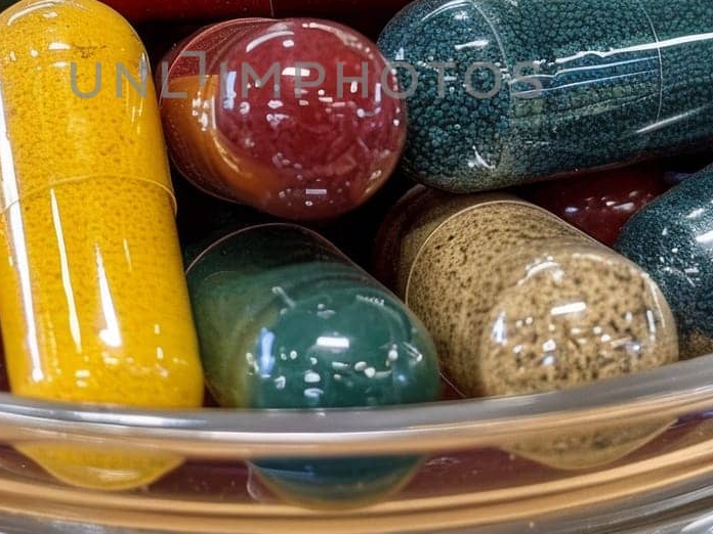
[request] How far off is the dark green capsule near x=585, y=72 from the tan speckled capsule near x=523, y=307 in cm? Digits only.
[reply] 1.4
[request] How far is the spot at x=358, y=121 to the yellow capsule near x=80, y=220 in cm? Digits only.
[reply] 1.3
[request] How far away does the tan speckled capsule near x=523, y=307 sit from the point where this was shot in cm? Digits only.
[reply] 9.1
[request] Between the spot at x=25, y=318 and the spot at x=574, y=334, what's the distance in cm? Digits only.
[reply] 2.3
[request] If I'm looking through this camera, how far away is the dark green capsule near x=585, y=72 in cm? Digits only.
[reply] 10.1
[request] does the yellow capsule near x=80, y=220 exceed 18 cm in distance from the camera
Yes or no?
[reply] no
